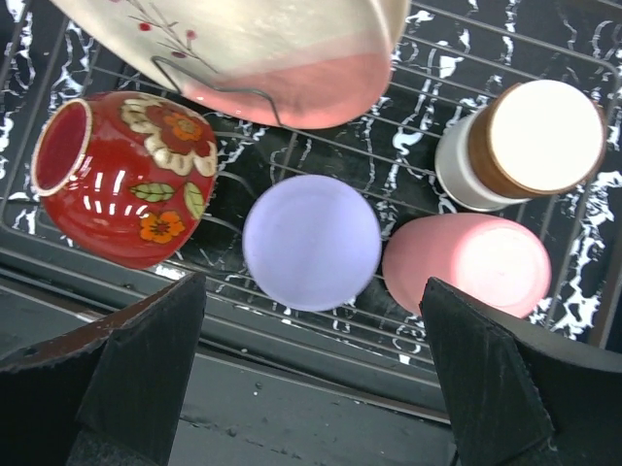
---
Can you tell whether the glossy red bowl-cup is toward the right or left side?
left
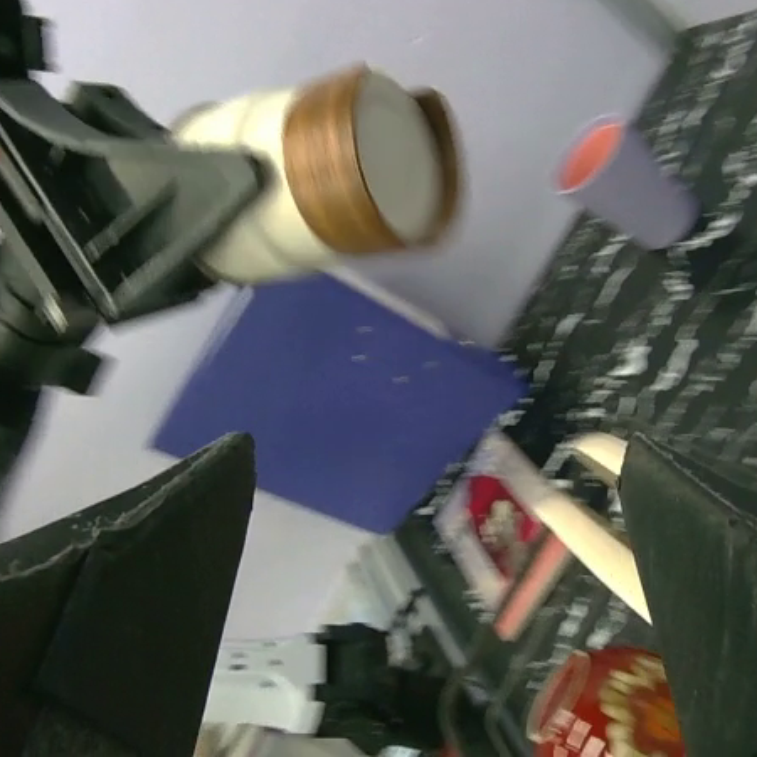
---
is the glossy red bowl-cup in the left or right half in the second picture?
right
